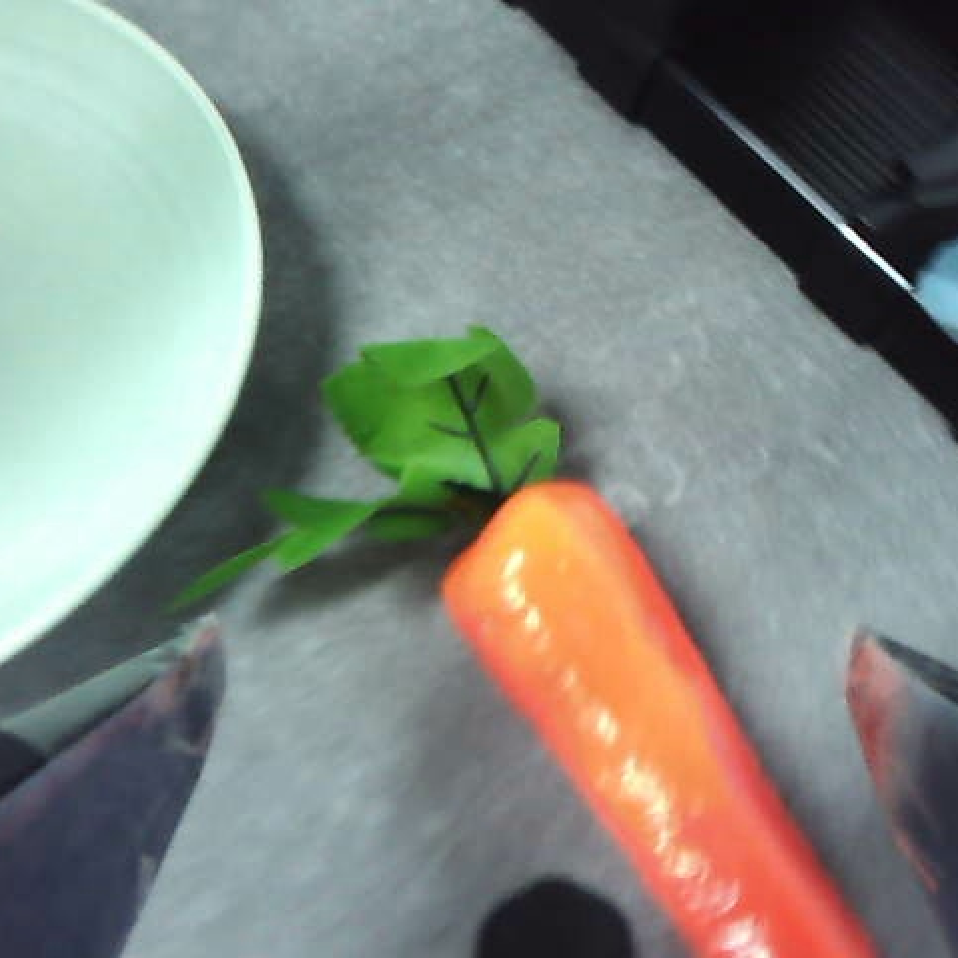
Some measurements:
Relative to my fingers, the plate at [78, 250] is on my left.
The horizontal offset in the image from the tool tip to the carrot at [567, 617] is 0.5 cm right.
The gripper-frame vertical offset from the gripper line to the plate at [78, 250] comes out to 4.3 cm up.
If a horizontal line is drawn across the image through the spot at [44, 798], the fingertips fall above it.
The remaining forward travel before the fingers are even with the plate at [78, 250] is 11.8 cm.
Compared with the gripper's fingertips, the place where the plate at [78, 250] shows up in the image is higher.
